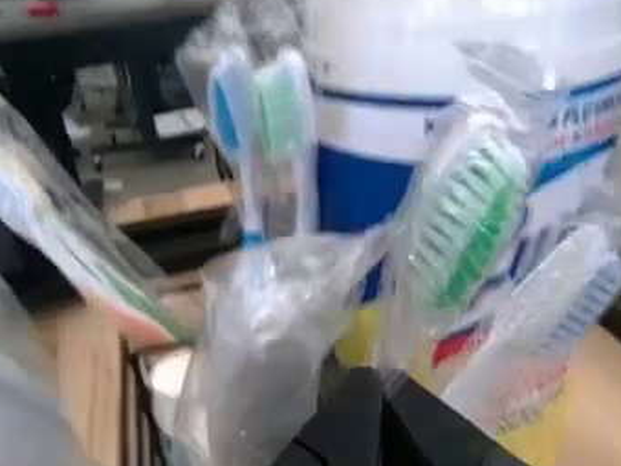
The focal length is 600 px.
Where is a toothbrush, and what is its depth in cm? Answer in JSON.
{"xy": [281, 77], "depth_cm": 16.8}
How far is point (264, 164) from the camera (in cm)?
18.8
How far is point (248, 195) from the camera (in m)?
0.20
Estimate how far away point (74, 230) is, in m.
0.20
